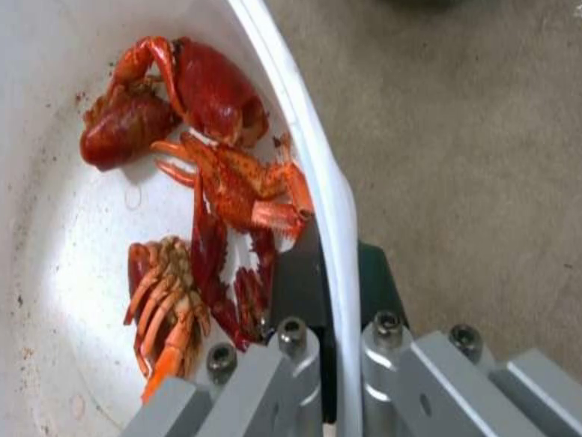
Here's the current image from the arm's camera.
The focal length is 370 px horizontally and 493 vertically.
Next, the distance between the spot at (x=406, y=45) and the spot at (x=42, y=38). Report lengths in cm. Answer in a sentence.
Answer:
It's about 68.2 cm.
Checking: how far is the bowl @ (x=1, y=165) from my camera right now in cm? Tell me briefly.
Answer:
Looks like 18.7 cm.
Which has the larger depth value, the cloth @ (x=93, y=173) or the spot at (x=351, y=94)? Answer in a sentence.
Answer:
No cloth in view, so I can't say.
